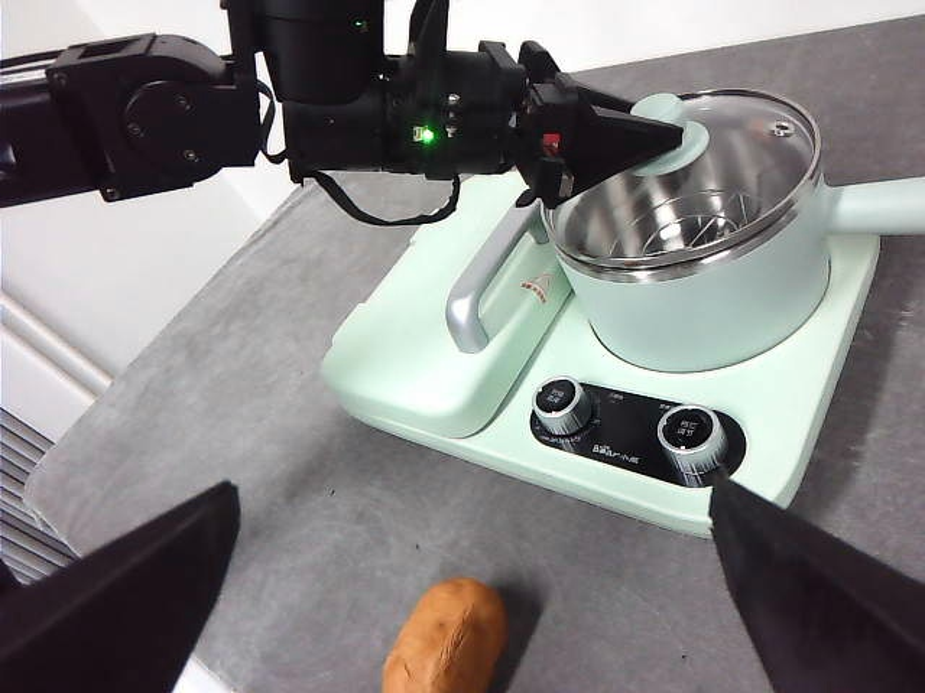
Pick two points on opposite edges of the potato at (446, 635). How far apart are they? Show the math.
Physical size: about 6.3 cm
Opposite edges: (398, 635), (506, 635)
Size in the image = 506 - 398 = 108 px
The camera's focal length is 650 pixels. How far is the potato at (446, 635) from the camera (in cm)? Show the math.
Distance = focal length * physical size / size in the image = 650 * 6.3 / 108 = 37.9 cm
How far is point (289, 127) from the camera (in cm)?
30.8
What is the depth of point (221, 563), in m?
0.12
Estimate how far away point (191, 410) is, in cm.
73.6
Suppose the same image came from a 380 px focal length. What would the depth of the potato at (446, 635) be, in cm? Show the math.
Distance = focal length * physical size / size in the image = 380 * 6.3 / 108 = 22.2 cm
